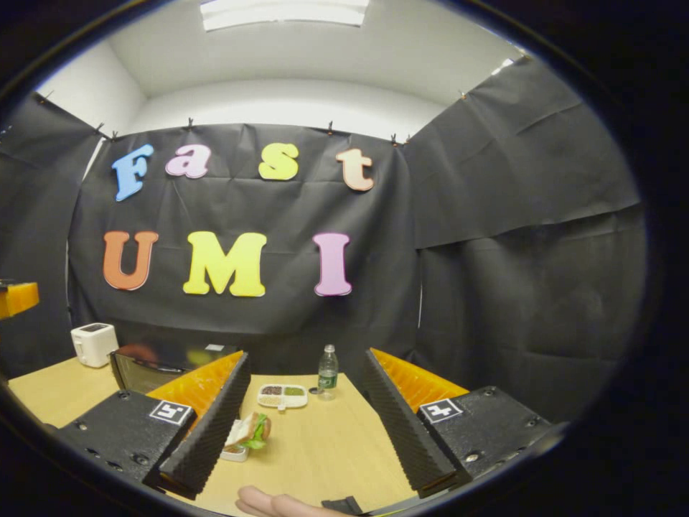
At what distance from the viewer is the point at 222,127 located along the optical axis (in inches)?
37.46

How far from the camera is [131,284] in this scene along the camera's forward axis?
25.97 inches

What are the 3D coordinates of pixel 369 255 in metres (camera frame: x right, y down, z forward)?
(0.123, -0.014, 1.101)

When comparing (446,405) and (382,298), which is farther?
(382,298)

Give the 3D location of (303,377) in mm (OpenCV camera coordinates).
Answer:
(-145, 536, 796)

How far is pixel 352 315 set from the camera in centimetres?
101.8

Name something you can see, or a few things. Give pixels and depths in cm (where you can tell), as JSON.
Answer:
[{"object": "small white dish", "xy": [234, 456]}, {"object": "white divided condiment tray", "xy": [282, 395], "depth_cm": 60.2}, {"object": "sandwich", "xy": [250, 430]}]

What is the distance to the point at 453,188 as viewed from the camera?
35.07 inches

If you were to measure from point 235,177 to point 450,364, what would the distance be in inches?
53.55

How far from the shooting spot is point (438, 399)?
0.274 feet

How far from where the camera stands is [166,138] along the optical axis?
789 millimetres

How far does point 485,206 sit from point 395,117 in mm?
1269

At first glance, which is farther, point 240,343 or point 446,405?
point 240,343

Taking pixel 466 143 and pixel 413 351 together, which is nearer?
pixel 466 143

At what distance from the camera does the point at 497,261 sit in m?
0.67

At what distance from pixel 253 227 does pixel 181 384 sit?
3.130ft

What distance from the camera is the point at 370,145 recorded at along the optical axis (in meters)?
1.24

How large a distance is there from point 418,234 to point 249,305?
896 mm
